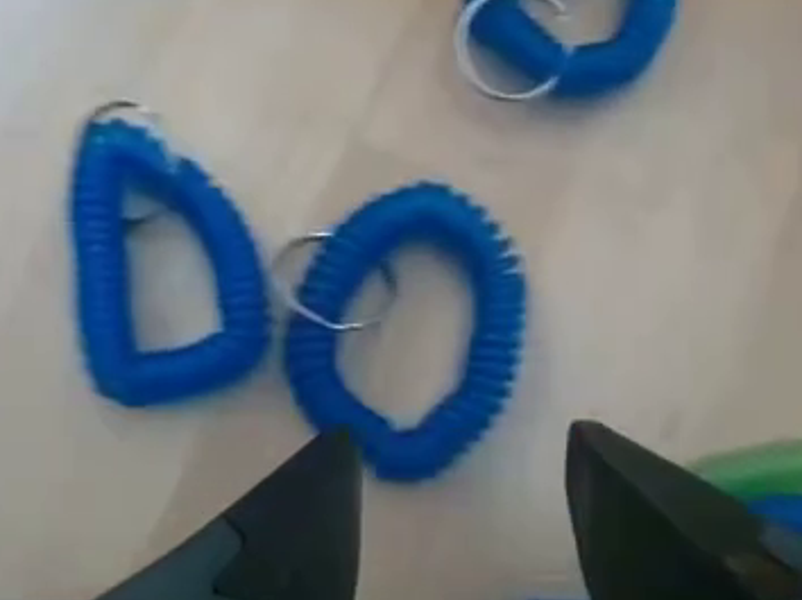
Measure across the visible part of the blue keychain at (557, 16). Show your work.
Actual span ≈ 4.9 cm
Edges: (461, 16), (673, 16)
Apparent span = 673 − 461 = 212 px
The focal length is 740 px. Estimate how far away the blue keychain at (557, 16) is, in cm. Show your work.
Distance from the camera = focal length × actual span ÷ apparent span = 740 × 4.9 ÷ 212 = 17.1 cm
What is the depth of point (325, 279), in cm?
14.2
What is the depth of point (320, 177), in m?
0.156
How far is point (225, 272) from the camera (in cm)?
14.1
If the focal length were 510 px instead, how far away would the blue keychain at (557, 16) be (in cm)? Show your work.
Distance from the camera = focal length × actual span ÷ apparent span = 510 × 4.9 ÷ 212 = 11.8 cm
